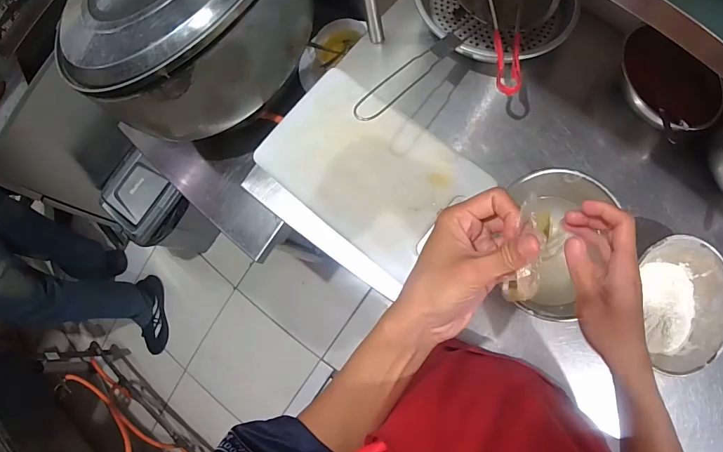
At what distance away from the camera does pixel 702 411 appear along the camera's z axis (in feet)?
1.54

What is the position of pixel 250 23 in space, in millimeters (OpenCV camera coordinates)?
(-185, -307, 606)

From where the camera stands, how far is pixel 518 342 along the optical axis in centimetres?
54.6

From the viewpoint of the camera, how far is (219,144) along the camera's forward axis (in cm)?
91.0

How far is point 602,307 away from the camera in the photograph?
11.77 inches

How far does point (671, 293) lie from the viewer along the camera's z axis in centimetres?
49.8

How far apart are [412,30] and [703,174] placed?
0.56 m

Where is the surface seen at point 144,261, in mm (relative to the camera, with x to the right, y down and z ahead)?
(-899, 150, 1609)

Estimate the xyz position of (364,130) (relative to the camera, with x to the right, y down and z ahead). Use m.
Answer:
(0.002, -0.141, 0.635)

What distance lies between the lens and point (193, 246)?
1.59 m

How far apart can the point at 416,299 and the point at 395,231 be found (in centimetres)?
29.0

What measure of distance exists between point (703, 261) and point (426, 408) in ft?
1.49

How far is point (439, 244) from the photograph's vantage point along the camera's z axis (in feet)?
1.05

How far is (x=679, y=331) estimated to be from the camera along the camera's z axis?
473 millimetres

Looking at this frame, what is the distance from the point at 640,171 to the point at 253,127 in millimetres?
748

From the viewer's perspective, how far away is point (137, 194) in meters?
1.13
